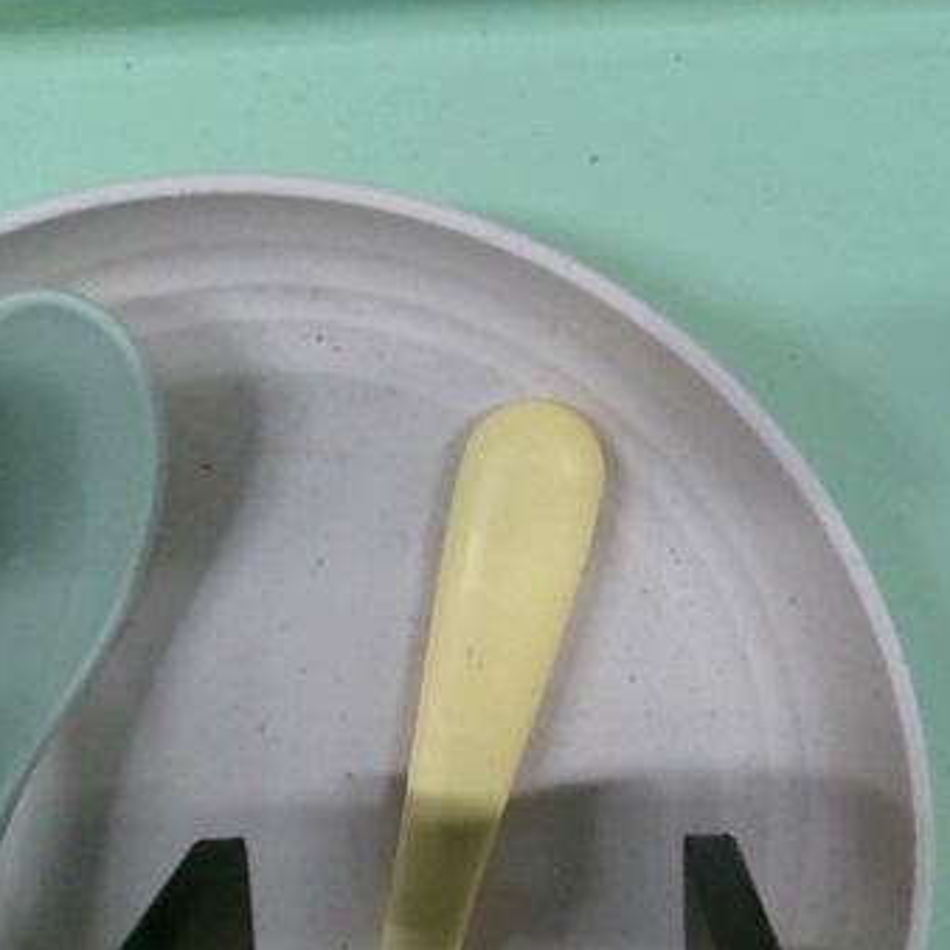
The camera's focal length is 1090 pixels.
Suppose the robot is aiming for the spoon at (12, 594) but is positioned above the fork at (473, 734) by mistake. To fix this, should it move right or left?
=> Left
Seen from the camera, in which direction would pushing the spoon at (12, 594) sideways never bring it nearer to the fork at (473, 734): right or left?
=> Left
